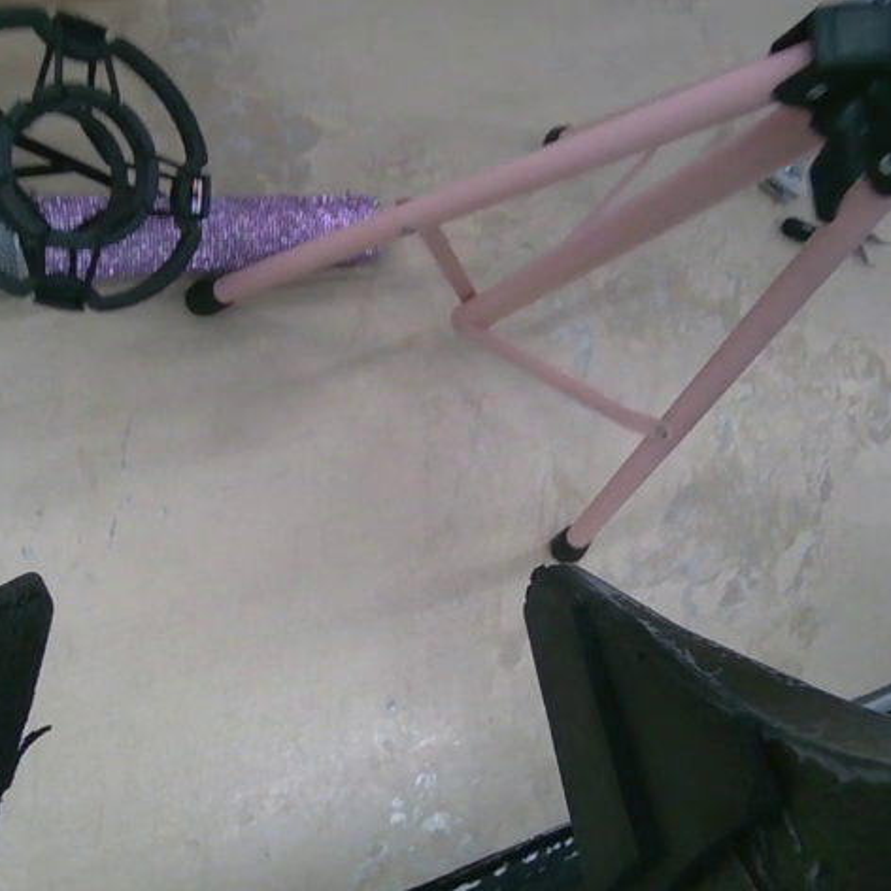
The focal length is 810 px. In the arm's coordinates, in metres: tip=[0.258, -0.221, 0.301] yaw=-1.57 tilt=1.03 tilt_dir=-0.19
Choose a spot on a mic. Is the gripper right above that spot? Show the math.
Mic: at (257, 225)
Spot straight below the gripper: (159, 585)
Error right in the picture ≈ 0.039 m
Error up in the picture ≈ 0.187 m
Picture right, in the arm's axes = (cos(yaw), sin(yaw)) = (cos(-1.57), sin(-1.57)) = (0.001, -1.000)
Picture up, in the arm's axes = (-sin(yaw), cos(yaw)) = (1.000, 0.001)
Move = error right * picture right + error up * picture up = 0.039 * (0.001, -1.000) + 0.187 * (1.000, 0.001) = (0.187, -0.039) m
Target = tip + move = (0.258, -0.221) + (0.187, -0.039) = (0.445, -0.260) m
Length of the move = sqrt(0.187^2 + (-0.039)^2) = 0.191 m
Lined up (within 0.02 m)? 0.191 >= 0.02, so no
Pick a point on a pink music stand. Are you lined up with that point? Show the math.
Pink music stand: at (612, 229)
Spot straight below the gripper: (159, 585)
Error right in the picture ≈ 0.163 m
Error up in the picture ≈ 0.146 m
Picture right, in the arm's axes = (cos(yaw), sin(yaw)) = (cos(-1.57), sin(-1.57)) = (0.001, -1.000)
Picture up, in the arm's axes = (-sin(yaw), cos(yaw)) = (1.000, 0.001)
Move = error right * picture right + error up * picture up = 0.163 * (0.001, -1.000) + 0.146 * (1.000, 0.001) = (0.146, -0.163) m
Target = tip + move = (0.258, -0.221) + (0.146, -0.163) = (0.404, -0.384) m
Length of the move = sqrt(0.146^2 + (-0.163)^2) = 0.219 m
Lined up (within 0.02 m)? 0.219 >= 0.02, so no
